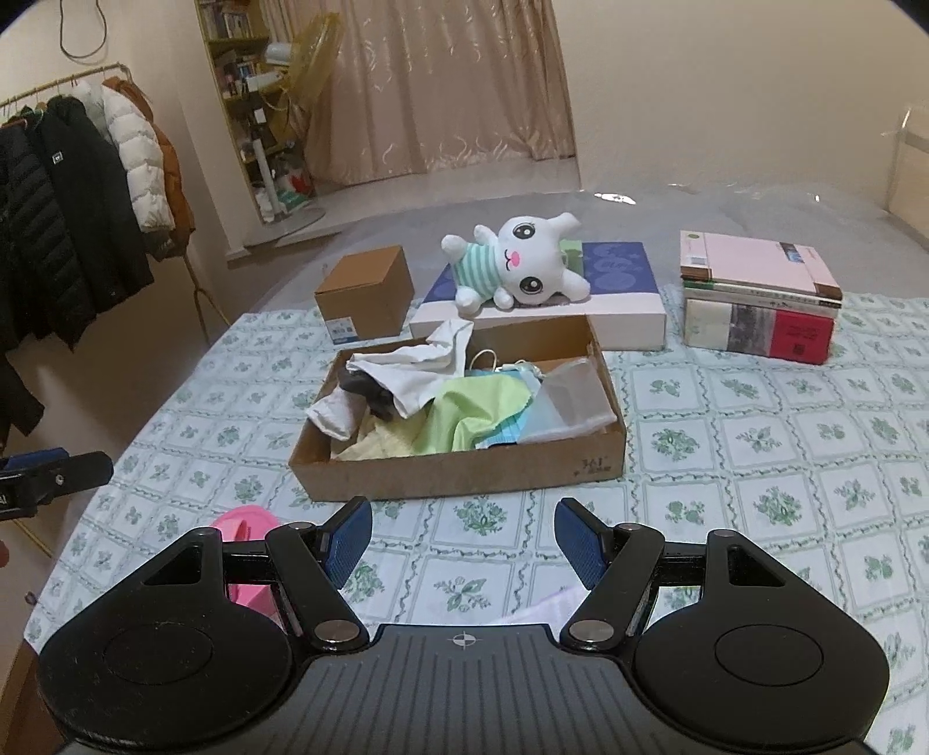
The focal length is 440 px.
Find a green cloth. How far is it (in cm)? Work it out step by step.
Pixel: (469, 407)
Edge pixels: (427, 417), (524, 406)
Span in pixels = √((524 - 427)² + (417 - 406)²) = 98 px
Physical span ≈ 10.1 cm
Distance = focal length × physical span / span in pixels = 440 × 10.1 / 98 = 45.3 cm
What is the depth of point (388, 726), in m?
0.04
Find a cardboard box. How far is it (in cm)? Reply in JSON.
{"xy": [553, 342], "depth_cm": 55.1}
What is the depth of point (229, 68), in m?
1.45
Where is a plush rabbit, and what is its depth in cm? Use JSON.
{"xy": [514, 266], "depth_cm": 54.0}
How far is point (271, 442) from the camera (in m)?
0.55
